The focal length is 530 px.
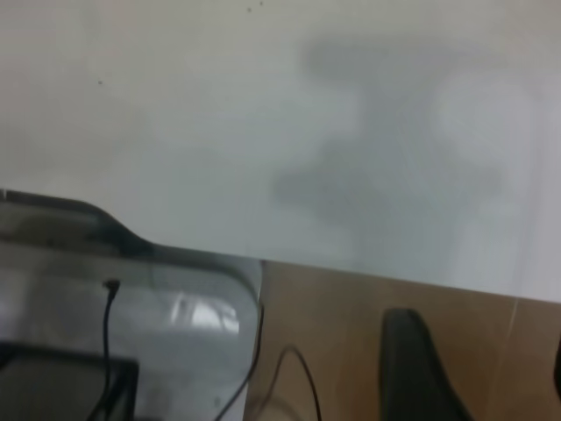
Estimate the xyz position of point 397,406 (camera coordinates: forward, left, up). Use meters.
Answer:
(0.086, -0.020, -0.031)

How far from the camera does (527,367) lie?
910 millimetres

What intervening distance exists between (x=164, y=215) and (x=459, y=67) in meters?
0.231

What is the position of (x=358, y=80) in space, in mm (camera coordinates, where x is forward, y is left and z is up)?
(366, -56, 92)

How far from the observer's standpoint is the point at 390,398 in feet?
0.295

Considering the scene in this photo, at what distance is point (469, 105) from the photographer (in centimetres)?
37.1

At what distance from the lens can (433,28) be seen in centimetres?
35.7

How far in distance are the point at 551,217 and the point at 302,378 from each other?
0.613 metres

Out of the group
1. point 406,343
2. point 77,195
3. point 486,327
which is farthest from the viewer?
point 486,327

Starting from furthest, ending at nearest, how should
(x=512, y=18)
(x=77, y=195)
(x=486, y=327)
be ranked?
1. (x=486, y=327)
2. (x=77, y=195)
3. (x=512, y=18)

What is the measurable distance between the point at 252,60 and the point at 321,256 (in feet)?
0.492

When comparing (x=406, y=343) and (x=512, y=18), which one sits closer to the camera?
(x=406, y=343)

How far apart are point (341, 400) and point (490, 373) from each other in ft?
0.839

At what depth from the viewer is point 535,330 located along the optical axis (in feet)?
2.890

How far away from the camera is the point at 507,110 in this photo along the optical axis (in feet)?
1.219

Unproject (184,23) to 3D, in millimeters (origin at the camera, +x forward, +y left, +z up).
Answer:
(356, 61, 127)

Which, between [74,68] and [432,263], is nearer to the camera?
[74,68]

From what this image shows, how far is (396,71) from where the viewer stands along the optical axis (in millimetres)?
365

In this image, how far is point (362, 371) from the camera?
91.2 centimetres

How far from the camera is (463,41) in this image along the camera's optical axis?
1.178 feet

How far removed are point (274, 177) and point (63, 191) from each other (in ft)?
0.503

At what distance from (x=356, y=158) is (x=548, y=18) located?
0.504ft
